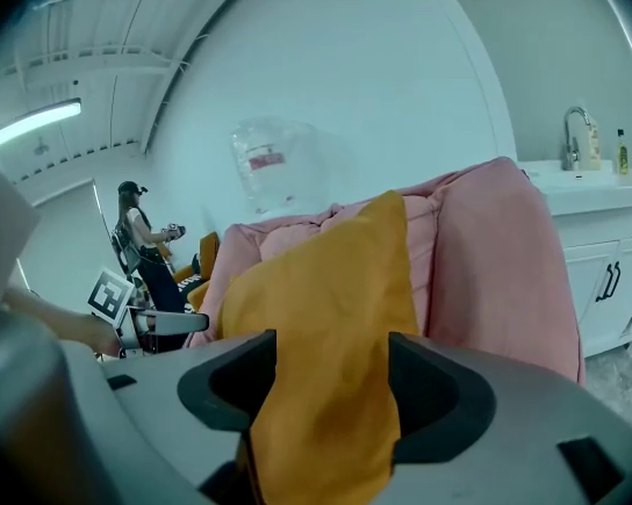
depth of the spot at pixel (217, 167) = 138.6 centimetres.
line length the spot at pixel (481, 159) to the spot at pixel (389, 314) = 87.1 centimetres.
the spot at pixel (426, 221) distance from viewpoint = 22.6 centimetres.
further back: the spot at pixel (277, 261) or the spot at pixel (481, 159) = The spot at pixel (481, 159).
